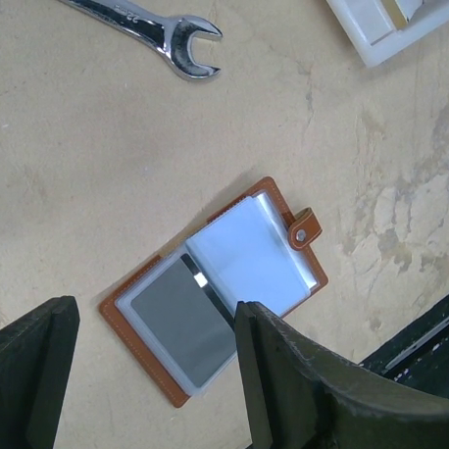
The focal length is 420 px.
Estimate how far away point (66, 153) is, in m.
0.275
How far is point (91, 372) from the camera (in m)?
0.294
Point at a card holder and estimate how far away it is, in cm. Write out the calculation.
Position in the image: (173, 328)
Edge pixels: (135, 356), (313, 214)
Span in the image = √((313 − 135)² + (356 − 214)²) = 228 px
Actual span ≈ 16.7 cm
Distance from the camera = focal length × actual span / span in the image = 420 × 16.7 / 228 = 30.8 cm
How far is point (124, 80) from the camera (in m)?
0.285
